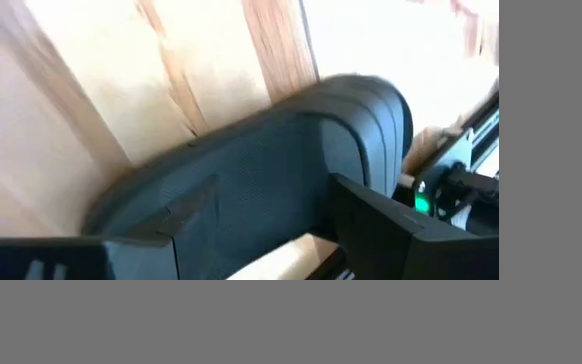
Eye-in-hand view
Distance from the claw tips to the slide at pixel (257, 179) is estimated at 2.4 centimetres.
